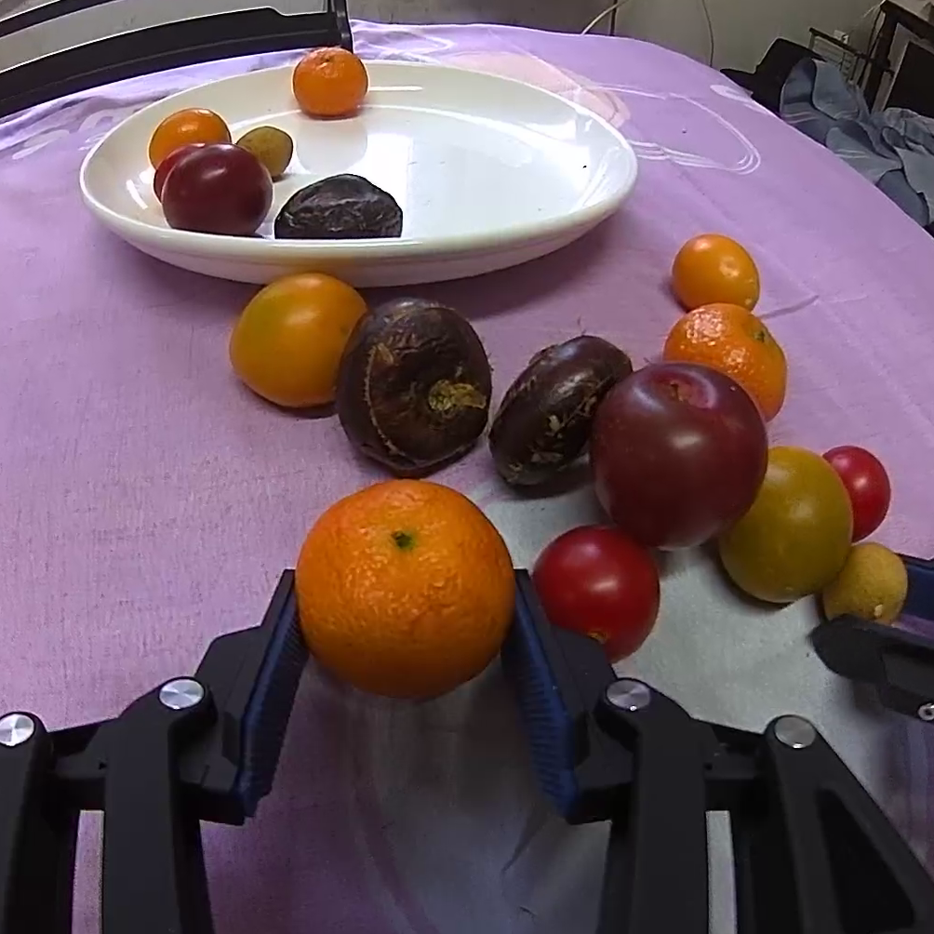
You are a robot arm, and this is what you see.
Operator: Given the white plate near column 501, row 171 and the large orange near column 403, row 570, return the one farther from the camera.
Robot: the white plate
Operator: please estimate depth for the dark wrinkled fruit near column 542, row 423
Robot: 0.123 m
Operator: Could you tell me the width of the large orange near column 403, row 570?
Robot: 0.040 m
